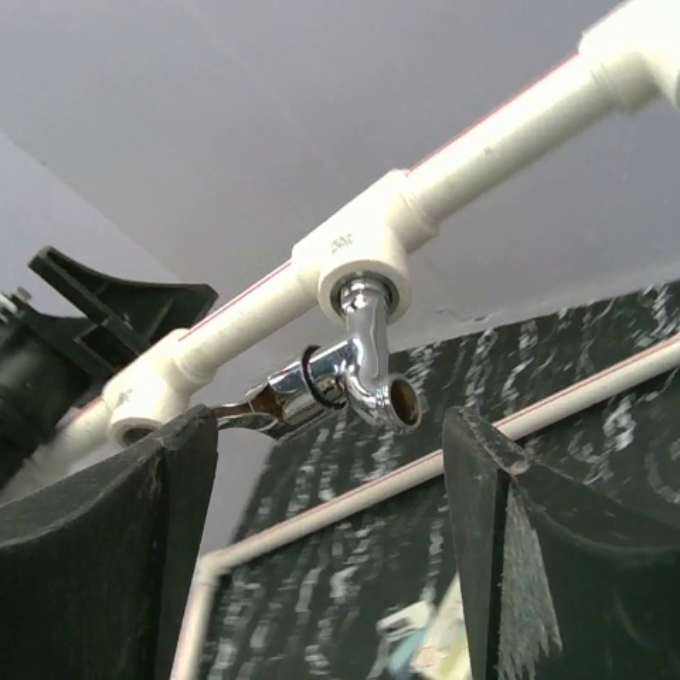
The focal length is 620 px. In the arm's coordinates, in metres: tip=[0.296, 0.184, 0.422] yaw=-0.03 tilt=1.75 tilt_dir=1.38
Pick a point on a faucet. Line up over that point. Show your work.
Faucet: at (339, 376)
Going straight down, the gripper lands: below the picture
Error right in the picture ~ -0.020 m
Error up in the picture ~ 0.057 m
Picture right, in the arm's axes = (cos(yaw), sin(yaw)) = (cos(-0.03), sin(-0.03)) = (1.000, -0.030)
Picture up, in the arm's axes = (-sin(yaw), cos(yaw)) = (0.030, 1.000)
Move = error right * picture right + error up * picture up = -0.020 * (1.000, -0.030) + 0.057 * (0.030, 1.000) = (-0.018, 0.058) m
New position = tip + move = (0.296, 0.184) + (-0.018, 0.058) = (0.278, 0.242) m
Length of the move = sqrt((-0.018)**2 + 0.058**2) = 0.061 m
Lined up to begin with (within 0.02 m)? 0.061 >= 0.02, so no
